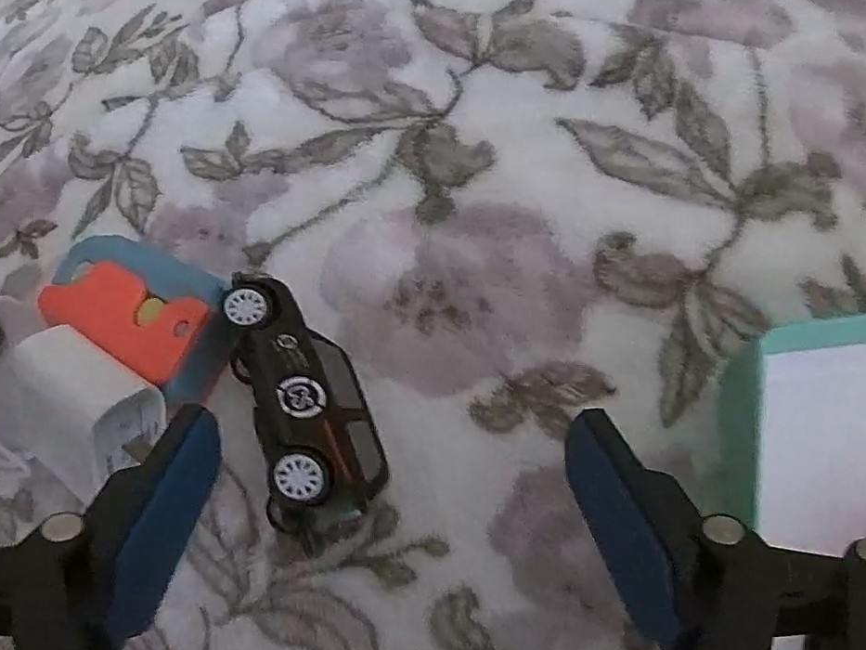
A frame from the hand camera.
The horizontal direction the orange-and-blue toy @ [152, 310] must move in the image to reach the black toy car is right.
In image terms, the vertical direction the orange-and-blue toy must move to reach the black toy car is down.
